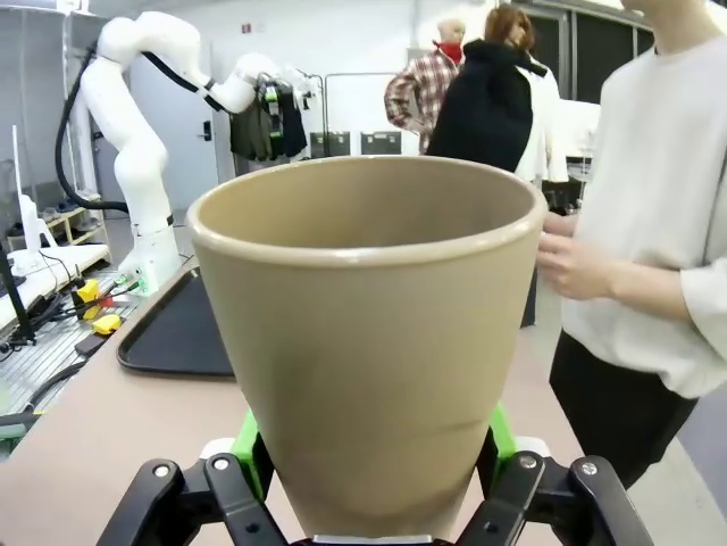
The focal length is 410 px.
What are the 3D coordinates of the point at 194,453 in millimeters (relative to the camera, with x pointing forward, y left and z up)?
(339, 144, -153)

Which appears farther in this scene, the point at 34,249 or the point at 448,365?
the point at 34,249

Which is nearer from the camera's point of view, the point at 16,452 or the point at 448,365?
the point at 448,365

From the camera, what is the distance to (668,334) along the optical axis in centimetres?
41.1

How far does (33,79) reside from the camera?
2584 mm

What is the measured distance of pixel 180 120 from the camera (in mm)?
3971

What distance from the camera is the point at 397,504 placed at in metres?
0.098

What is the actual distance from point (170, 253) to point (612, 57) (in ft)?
16.953

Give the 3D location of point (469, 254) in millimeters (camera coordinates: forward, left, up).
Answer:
(62, -18, 5)

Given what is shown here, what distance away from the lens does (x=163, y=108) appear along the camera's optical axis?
12.866ft

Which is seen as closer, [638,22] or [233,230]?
[233,230]

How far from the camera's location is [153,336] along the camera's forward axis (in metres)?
0.547

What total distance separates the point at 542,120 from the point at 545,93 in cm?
17.1

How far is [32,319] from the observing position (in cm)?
83.6

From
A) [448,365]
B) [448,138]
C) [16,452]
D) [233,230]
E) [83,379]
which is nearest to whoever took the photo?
[448,365]

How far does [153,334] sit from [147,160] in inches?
19.68

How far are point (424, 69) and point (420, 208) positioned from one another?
7.676ft

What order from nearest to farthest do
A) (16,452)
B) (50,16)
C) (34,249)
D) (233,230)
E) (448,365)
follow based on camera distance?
(448,365), (233,230), (16,452), (34,249), (50,16)

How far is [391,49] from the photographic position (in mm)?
3789

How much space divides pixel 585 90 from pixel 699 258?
4822mm

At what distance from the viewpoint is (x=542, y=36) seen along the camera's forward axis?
12.234ft

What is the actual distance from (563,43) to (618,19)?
84.9 centimetres

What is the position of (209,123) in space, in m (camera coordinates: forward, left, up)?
(3.975, 1.505, 1.704)
